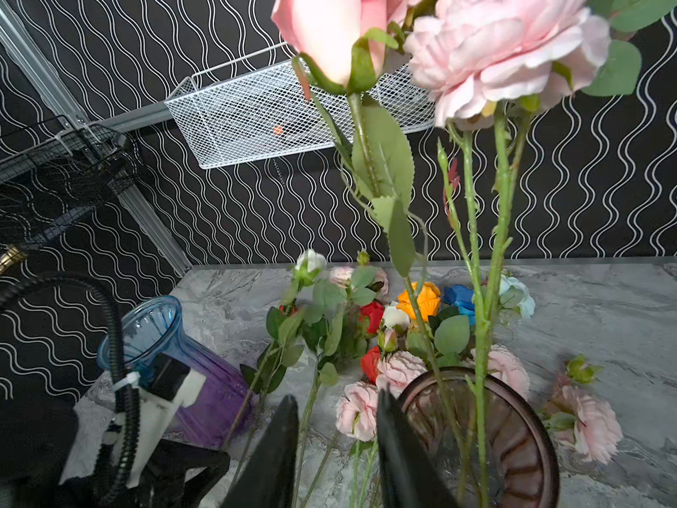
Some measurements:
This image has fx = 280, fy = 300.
Operator: If the red bloom at 372,309 tows the brown vase at 522,462 behind it, which way is the pair heading in the image, right or left?
Robot: left
Operator: Which direction should the red bloom at 372,309 be nudged, right or left, to bring it sideways toward the brown vase at 522,462 in the picture?
Robot: right
Operator: A scanner reads this picture one horizontal line at a time, beginning with the bottom line. Which of the pink bloom at 485,50 or the red rose at 367,364 does it reach first?
Robot: the red rose
Operator: If you set aside whichever of the red bloom at 372,309 and the brown vase at 522,462 is farther from the camera, is the brown vase at 522,462 what remains?
Robot: yes
Operator: Suppose the pink bloom at 485,50 and a cup placed at the exact middle of the image trade positions. Which way does the pink bloom at 485,50 travel, right or left?
Robot: left
